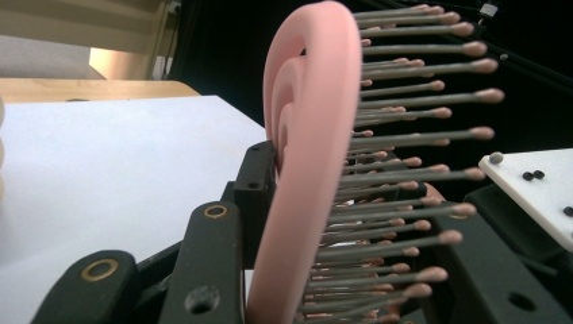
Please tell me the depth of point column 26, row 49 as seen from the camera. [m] Depth: 1.819 m.
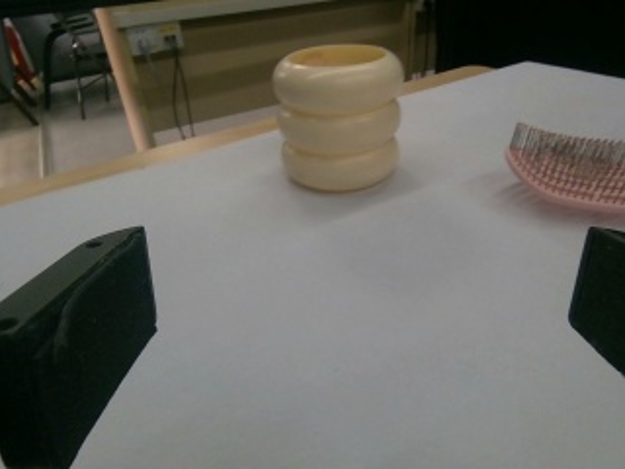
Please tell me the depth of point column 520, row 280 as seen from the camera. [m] Depth: 0.256 m.
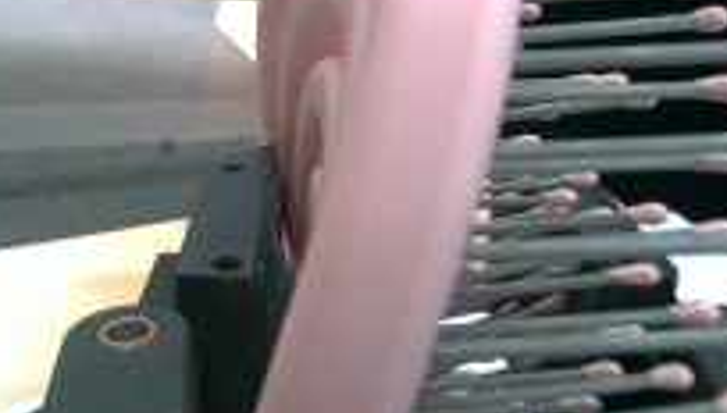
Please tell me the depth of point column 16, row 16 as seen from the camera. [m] Depth: 1.966 m.
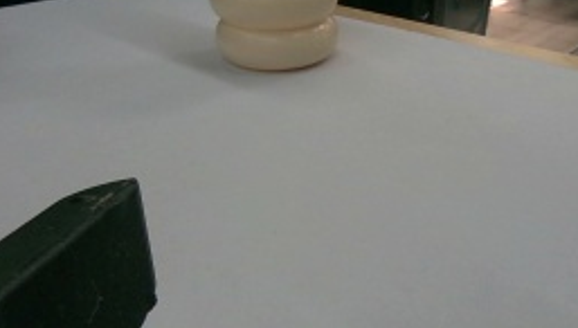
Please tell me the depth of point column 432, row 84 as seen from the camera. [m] Depth: 0.373 m.
